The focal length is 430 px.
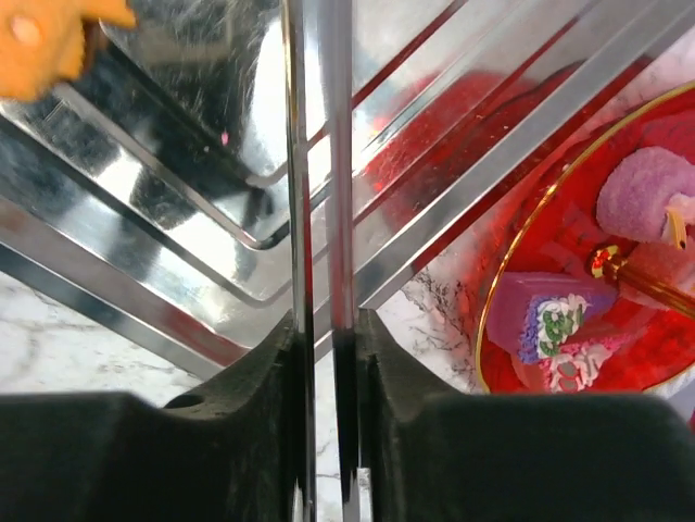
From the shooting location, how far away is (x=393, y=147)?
0.643ft

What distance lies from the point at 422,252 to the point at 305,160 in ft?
0.25

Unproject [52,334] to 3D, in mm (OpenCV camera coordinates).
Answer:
(-130, 31, 185)

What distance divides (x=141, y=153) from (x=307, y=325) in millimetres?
99

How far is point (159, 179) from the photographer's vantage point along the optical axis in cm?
16.9

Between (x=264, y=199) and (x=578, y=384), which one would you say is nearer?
(x=264, y=199)

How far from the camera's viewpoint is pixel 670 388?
1.353ft

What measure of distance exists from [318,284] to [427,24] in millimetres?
127

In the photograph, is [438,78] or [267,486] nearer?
[267,486]

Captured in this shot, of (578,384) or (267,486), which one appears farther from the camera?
(578,384)

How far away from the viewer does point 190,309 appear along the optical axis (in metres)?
0.20

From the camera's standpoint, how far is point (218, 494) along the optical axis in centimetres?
4.9

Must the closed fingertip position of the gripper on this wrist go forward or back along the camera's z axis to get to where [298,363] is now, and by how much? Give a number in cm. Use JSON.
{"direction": "back", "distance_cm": 5.2}

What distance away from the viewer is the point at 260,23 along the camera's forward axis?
155mm

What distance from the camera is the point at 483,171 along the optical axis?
0.21 metres

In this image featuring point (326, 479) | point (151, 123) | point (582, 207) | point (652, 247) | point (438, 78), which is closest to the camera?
point (151, 123)

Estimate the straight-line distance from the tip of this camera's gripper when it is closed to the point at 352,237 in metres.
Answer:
0.07

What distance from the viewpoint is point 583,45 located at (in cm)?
20.3

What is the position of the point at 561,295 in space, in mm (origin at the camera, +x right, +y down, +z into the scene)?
(117, 18, 235)

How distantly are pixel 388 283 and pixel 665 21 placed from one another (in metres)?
0.18

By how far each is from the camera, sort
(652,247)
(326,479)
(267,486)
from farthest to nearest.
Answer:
1. (326,479)
2. (652,247)
3. (267,486)

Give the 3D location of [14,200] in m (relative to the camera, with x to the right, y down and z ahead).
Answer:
(-0.124, -0.023, 0.156)

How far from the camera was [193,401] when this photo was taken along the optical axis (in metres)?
0.07

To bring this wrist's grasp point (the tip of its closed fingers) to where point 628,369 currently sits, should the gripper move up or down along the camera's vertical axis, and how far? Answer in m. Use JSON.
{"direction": "down", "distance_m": 0.063}

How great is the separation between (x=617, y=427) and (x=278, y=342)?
8.5 centimetres

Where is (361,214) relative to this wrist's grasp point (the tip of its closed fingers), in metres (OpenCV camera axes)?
(0.012, -0.042, 0.059)

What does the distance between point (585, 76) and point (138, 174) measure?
8.32 inches
